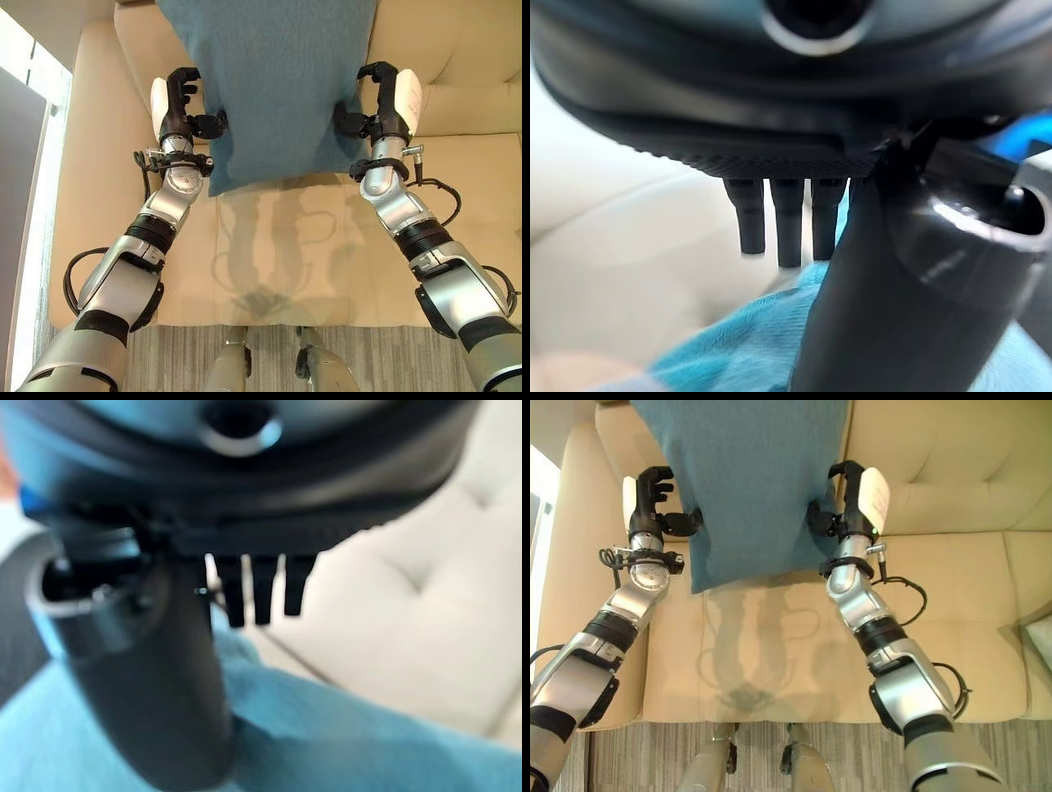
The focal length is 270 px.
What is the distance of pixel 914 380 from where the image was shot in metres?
0.069

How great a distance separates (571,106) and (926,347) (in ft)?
0.322

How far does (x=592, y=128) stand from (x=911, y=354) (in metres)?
0.095

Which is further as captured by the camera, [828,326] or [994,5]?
[828,326]

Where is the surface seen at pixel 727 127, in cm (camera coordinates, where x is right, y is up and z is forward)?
(-1.4, 1.5, 6.4)

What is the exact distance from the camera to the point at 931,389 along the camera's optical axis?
0.227 feet

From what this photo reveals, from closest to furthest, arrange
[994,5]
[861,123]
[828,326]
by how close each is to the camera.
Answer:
[994,5] → [861,123] → [828,326]

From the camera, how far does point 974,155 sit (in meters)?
0.062

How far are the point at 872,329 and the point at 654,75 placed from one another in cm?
7.7

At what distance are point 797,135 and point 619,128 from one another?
1.57 inches

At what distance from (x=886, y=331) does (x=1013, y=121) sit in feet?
0.192

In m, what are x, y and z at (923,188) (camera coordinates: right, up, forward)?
(0.031, 0.002, 0.062)

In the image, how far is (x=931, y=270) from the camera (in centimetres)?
5.8

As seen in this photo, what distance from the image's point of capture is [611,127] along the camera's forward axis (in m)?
0.065

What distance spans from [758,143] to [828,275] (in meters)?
0.049

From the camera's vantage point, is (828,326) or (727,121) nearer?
(727,121)

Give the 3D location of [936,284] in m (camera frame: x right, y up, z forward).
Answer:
(0.032, -0.020, 0.058)

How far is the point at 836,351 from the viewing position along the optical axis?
80 mm

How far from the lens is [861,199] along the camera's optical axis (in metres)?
0.072

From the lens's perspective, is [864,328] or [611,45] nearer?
[611,45]

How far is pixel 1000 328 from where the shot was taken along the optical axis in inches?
2.36

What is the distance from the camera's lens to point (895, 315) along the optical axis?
0.065 m

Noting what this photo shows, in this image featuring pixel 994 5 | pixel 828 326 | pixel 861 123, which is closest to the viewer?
pixel 994 5
